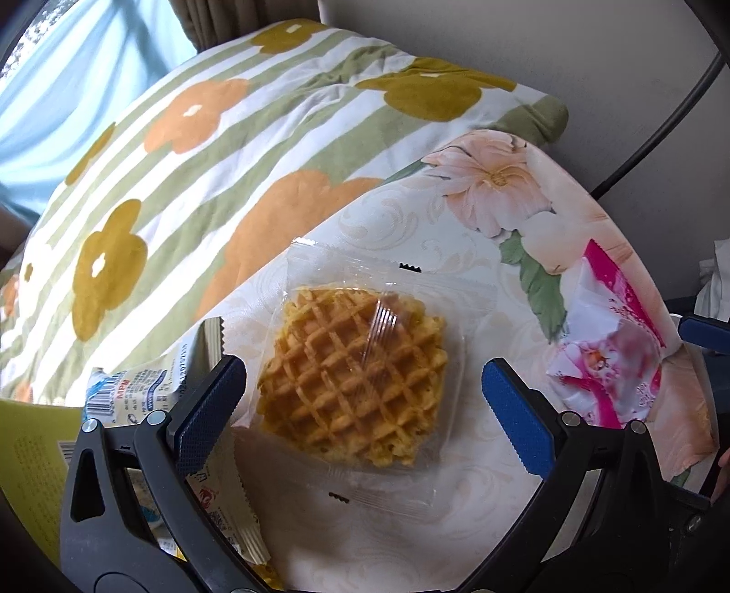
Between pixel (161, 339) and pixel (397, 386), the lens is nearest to pixel (397, 386).
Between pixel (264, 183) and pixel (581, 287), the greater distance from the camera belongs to pixel (264, 183).
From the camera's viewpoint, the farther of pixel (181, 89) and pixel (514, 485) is pixel (181, 89).
